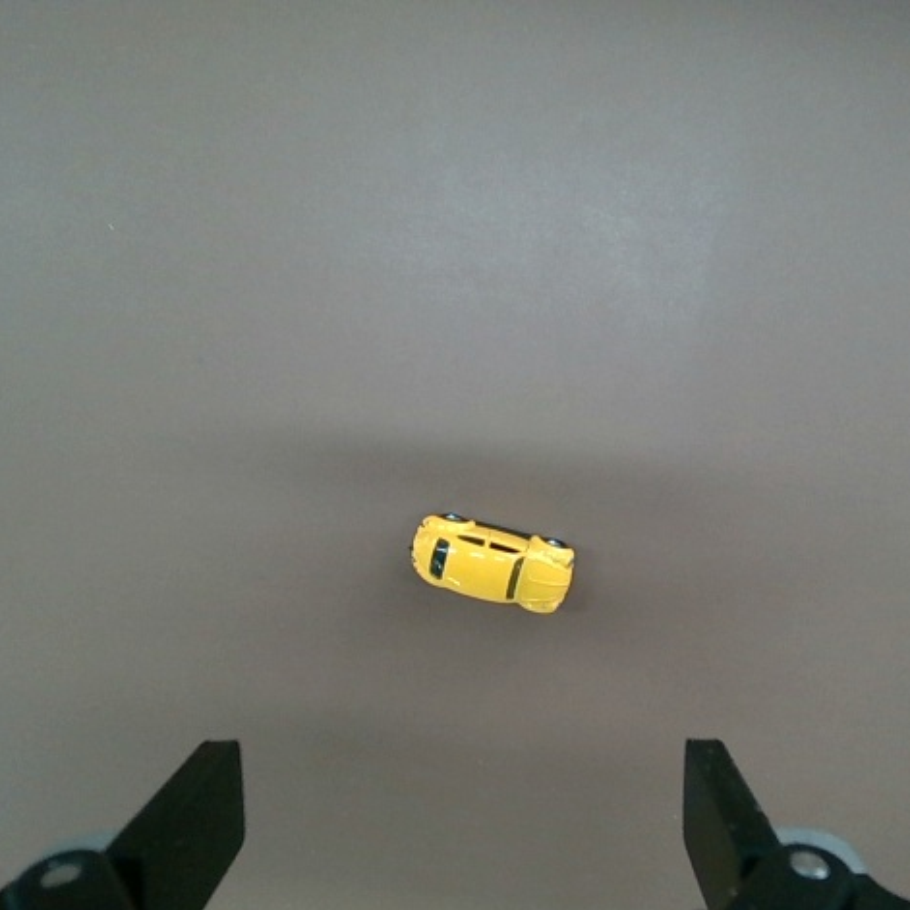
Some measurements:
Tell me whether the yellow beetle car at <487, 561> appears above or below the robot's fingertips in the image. above
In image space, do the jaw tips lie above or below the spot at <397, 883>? above
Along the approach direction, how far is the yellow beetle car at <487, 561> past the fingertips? 0.309 meters
